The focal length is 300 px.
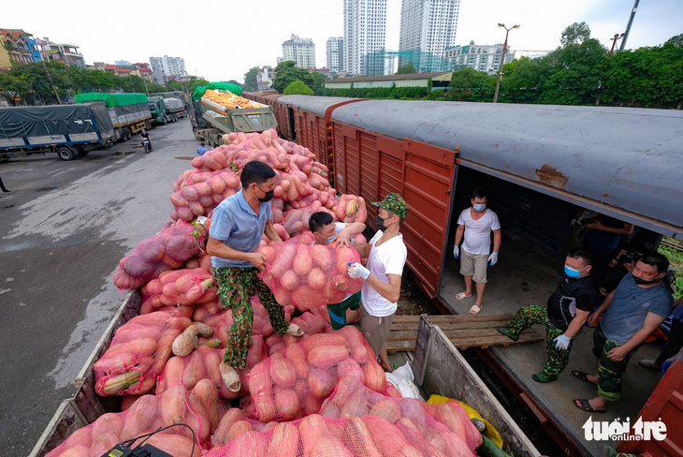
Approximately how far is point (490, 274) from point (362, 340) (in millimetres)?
3266

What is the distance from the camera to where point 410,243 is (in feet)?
16.2

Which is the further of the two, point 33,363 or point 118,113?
point 118,113

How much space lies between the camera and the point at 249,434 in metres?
1.69

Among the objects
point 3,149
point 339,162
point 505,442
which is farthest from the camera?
point 3,149

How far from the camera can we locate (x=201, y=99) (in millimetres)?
17703

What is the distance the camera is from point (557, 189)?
92.0 inches

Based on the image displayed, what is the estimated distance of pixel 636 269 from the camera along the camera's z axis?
7.62ft

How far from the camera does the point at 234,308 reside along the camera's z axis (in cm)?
262

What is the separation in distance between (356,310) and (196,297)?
185cm

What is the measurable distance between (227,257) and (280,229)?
2.16 metres

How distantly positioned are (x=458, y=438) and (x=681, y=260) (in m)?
7.09

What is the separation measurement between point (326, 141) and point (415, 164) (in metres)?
4.74

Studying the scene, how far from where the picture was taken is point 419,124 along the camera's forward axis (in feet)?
13.9

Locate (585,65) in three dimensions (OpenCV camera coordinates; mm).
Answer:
(21963, -14712, 27125)

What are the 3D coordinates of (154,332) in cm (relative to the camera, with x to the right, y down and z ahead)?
(-181, 101, 293)

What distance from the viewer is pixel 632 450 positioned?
2090 millimetres

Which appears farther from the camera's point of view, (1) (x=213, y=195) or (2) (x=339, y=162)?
(2) (x=339, y=162)

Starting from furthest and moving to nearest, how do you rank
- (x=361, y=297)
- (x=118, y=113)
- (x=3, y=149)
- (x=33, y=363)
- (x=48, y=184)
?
(x=118, y=113), (x=3, y=149), (x=48, y=184), (x=33, y=363), (x=361, y=297)

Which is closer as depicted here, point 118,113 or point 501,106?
point 501,106

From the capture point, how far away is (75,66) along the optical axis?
37781 mm

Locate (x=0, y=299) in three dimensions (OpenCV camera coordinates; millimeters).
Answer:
(-5873, 1216, 5184)

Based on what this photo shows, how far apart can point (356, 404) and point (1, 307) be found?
6481 mm
